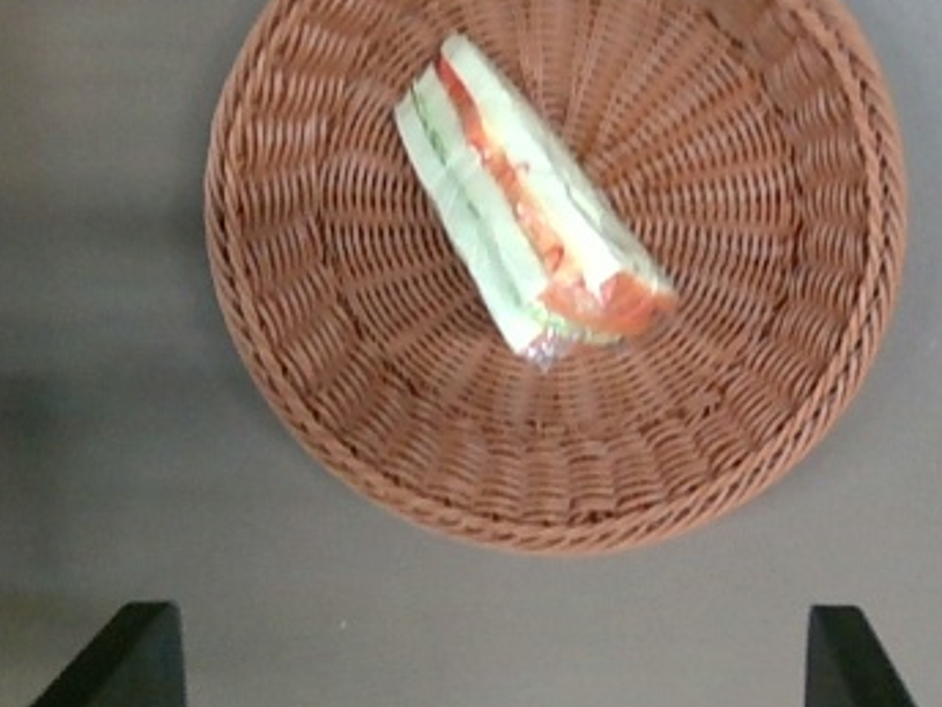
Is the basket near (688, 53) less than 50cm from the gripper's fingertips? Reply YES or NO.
YES.

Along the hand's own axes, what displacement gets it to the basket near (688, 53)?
Right by 6.1cm, up by 10.0cm, forward by 32.6cm.

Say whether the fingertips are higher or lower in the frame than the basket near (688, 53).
Lower.

